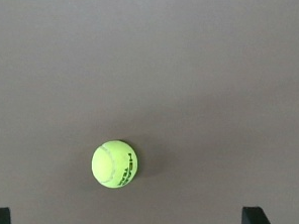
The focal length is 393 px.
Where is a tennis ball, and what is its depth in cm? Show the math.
Location: (113, 165)
Endpoints: (114, 140), (114, 188)
Apparent size = 188 − 140 = 48 px
Real size ≈ 6.6 cm
Distance = focal length × real size ÷ apparent size = 393 × 6.6 ÷ 48 = 54.0 cm
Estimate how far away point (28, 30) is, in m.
0.567
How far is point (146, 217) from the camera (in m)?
0.596
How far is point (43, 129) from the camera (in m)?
0.584
